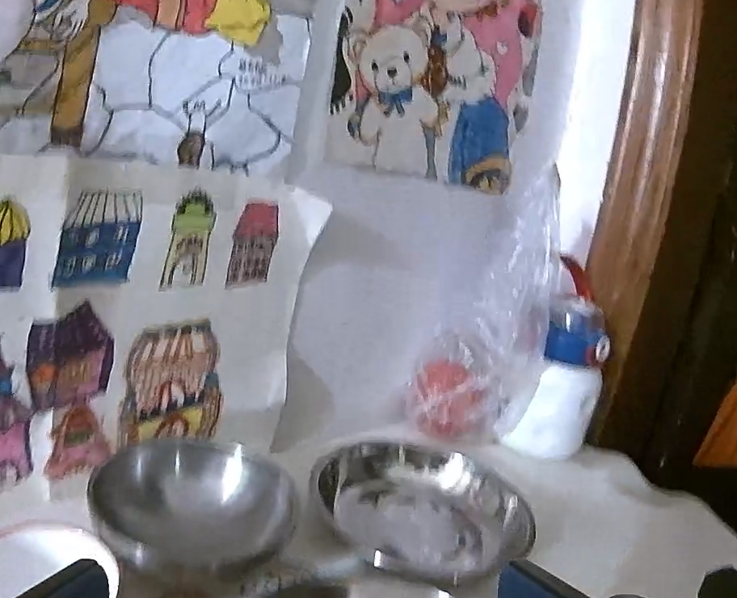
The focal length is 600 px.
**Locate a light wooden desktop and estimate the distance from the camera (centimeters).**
I can't spot any light wooden desktop.

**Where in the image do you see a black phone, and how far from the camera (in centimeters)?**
I'd need a view that shows the black phone, and this one doesn't.

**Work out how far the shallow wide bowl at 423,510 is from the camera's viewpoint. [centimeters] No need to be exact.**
Roughly 43 centimeters from the viewpoint.

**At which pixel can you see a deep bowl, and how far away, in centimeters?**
192,502, 35 centimeters

